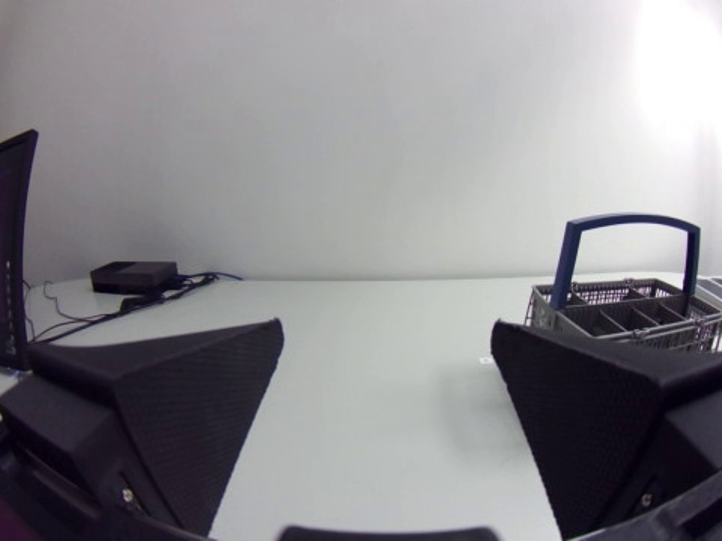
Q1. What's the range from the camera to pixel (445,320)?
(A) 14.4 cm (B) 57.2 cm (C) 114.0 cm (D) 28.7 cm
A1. B

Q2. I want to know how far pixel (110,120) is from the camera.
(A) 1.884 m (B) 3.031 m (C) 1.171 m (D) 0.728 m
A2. D

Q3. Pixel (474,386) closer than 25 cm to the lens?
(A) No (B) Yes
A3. A

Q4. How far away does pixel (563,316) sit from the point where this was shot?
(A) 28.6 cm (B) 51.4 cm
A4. A

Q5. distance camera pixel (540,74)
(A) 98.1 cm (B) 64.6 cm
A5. B

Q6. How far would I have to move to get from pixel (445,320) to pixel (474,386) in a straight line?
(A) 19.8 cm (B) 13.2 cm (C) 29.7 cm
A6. A

